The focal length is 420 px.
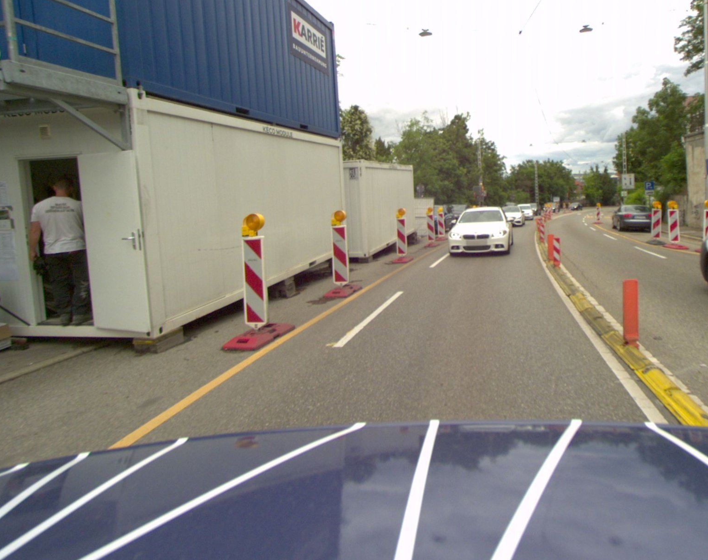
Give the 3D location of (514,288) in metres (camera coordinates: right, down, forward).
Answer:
(3.07, 0.18, 7.66)

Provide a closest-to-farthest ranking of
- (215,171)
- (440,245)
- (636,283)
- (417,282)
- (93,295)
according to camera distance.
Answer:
(93,295)
(215,171)
(636,283)
(417,282)
(440,245)

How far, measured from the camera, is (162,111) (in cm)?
550

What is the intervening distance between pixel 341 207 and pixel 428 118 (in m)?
25.3

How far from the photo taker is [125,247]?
5044 millimetres

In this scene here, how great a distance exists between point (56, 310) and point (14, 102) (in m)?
2.69

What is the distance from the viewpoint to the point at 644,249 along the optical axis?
39.6 feet

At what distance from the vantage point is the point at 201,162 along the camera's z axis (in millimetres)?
6001

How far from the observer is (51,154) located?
5.31 m

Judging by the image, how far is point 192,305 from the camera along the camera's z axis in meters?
6.09

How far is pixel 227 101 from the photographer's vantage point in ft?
21.0

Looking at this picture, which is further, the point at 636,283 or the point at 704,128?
the point at 704,128

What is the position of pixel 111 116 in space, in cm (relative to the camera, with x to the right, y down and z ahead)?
(-247, -173, 473)

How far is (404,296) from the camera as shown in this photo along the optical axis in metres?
8.00

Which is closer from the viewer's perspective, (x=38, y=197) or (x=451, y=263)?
(x=38, y=197)

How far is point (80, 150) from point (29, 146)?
25.3 inches

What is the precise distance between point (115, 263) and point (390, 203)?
10169 millimetres

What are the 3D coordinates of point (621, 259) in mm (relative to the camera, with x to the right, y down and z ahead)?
(7287, -483, 10321)

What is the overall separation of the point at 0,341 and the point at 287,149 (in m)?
4.61

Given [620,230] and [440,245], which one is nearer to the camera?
[440,245]

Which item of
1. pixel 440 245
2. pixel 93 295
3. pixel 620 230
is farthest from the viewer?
pixel 620 230

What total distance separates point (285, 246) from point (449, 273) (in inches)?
152

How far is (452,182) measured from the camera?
3529 cm
